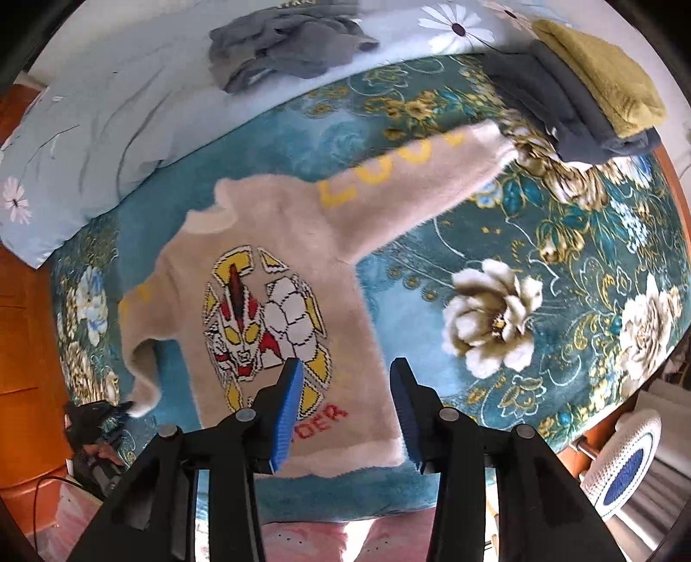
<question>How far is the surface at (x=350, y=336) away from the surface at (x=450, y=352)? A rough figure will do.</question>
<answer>13 centimeters.</answer>
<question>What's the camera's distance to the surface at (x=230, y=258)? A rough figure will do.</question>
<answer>37 centimeters.</answer>
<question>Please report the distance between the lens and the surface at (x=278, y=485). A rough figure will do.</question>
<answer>35 centimeters.</answer>
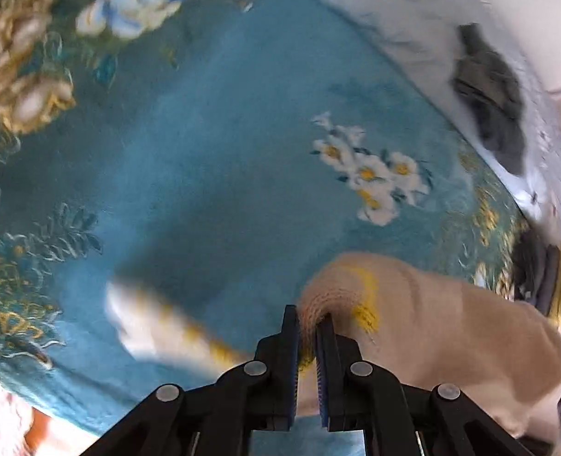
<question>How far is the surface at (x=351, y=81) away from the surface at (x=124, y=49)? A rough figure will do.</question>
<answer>33 centimeters.</answer>
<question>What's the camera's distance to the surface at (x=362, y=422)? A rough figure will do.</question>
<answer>6 centimeters.</answer>
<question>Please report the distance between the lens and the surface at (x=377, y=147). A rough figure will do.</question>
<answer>40 centimeters.</answer>
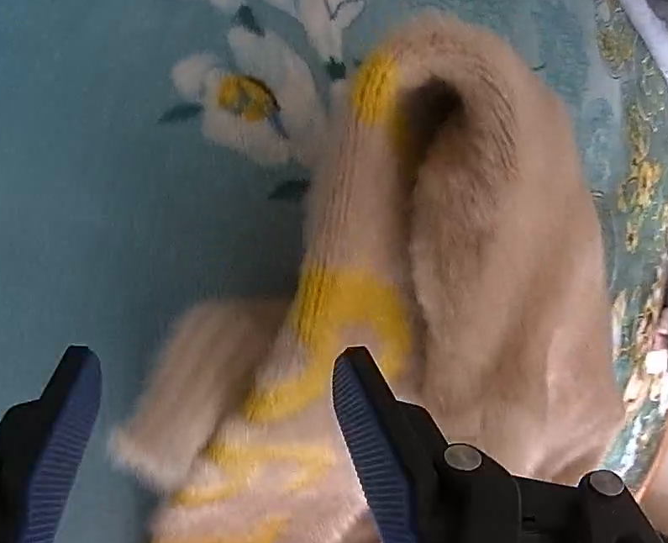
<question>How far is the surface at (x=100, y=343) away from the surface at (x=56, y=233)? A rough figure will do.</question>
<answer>4 centimeters.</answer>
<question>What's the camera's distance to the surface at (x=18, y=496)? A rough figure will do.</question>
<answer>6 centimeters.</answer>
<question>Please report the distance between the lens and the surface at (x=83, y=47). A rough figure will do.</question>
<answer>13 centimeters.</answer>
